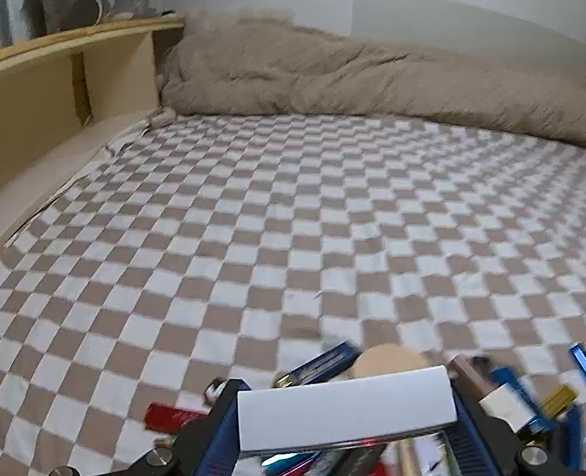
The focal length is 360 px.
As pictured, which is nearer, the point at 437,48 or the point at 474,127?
the point at 474,127

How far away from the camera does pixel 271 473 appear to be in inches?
8.10

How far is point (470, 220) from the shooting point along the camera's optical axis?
1.622 feet

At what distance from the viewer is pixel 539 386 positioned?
24.9cm

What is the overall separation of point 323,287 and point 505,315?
20.2 centimetres

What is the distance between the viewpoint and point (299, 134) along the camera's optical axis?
837 millimetres

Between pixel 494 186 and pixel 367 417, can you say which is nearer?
pixel 367 417

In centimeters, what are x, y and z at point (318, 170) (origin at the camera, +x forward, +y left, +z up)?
(64.9, -4.4, 12.3)

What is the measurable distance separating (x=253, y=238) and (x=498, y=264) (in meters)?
0.32

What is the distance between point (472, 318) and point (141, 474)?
13.64 inches

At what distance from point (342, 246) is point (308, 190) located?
16.5 cm

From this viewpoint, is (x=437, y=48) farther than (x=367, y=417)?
Yes

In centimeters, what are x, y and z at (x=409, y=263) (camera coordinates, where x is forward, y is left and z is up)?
(41.4, -14.0, -2.9)

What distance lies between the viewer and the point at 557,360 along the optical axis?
26.9 centimetres

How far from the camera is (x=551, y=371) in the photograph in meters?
0.26

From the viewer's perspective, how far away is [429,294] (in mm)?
367

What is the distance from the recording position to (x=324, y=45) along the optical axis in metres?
0.95

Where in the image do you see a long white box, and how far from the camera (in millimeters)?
(346, 409), 96 millimeters

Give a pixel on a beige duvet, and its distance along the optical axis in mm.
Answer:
(405, 80), 932 mm
